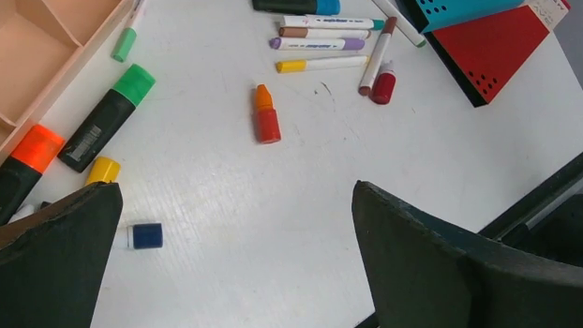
[request] Seen from the reverse side of a transparent slide of this photo, which side of the orange bottle at [268, 131] is the blue cap at [147, 232] on: left or right?
[reply] right
[request] If the orange bottle at [268, 131] were shoved sideways into the blue cap at [147, 232], which side of the orange bottle at [268, 131] would take the hit, right or left, as the camera sees it?
[reply] left
[request] Sorting the image centre and the green-capped marker at [119, 103] by x ascending, which comes first, the object or the centre?
[reply] the object
[request] Would tapping the green-capped marker at [119, 103] from the right move it closer to the middle of the image?
[reply] no
